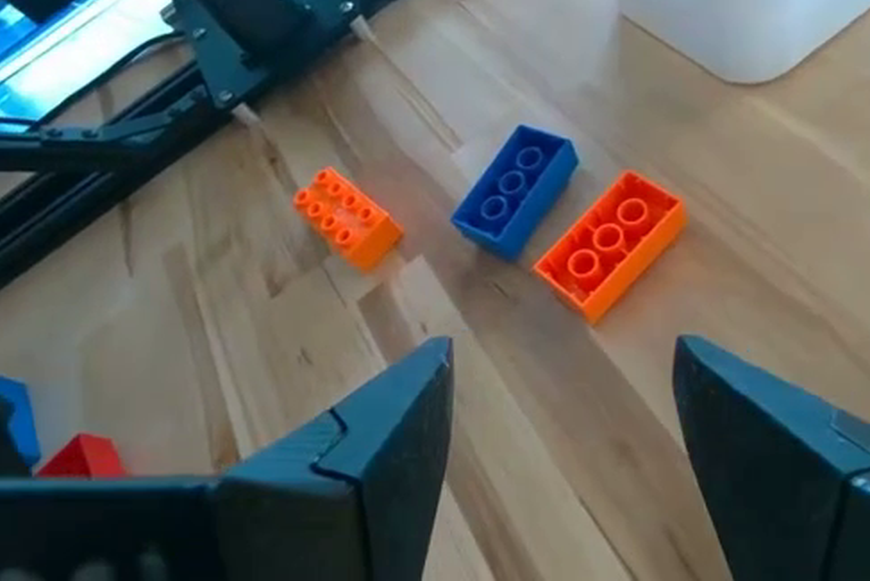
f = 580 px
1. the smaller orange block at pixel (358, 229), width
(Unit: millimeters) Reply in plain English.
roughly 31 millimeters
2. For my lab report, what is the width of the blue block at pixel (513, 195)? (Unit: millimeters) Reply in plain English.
39 millimeters or so.
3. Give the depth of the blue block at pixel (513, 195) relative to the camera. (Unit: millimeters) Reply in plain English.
It's roughly 286 millimeters from the lens.
